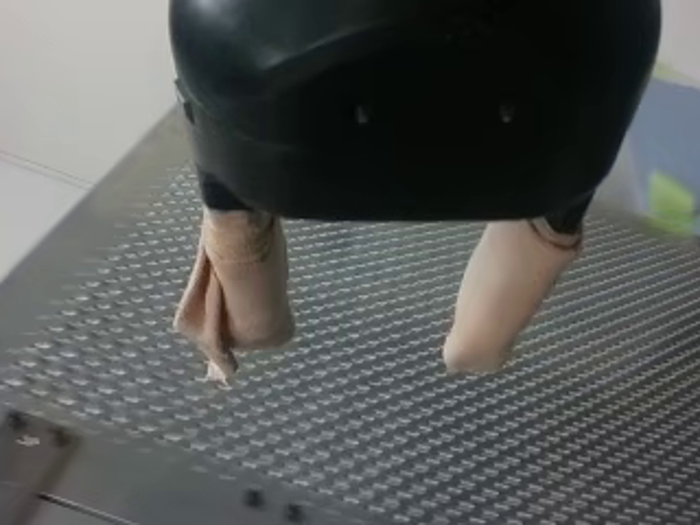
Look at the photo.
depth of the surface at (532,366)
It's about 669 millimeters away.
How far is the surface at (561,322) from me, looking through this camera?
Depth: 743 millimeters.
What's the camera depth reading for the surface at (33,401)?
About 465 millimeters from the camera.
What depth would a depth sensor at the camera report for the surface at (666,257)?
Maybe 944 millimeters.
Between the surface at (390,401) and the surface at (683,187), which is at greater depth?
I'd go with the surface at (683,187).
